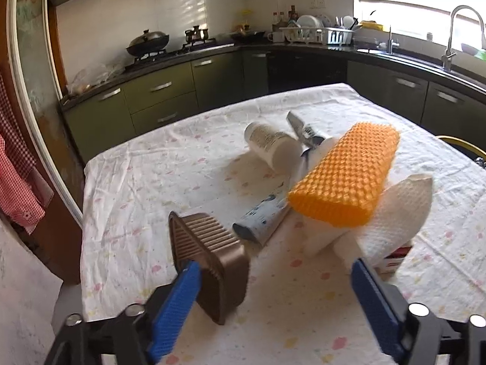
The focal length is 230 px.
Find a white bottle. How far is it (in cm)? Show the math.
Location: (275, 147)
Endpoints: (263, 159), (281, 131)
Size in the image = sqrt((281 - 263)^2 + (159 - 131)^2) = 33 px
Real size ≈ 3.9 cm
Depth = focal length * real size / size in the image = 230 * 3.9 / 33 = 27.2 cm
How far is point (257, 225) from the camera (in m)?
0.199
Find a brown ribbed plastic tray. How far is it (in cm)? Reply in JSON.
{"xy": [198, 236], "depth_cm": 13.3}
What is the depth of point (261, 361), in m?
0.131
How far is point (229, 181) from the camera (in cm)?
27.7
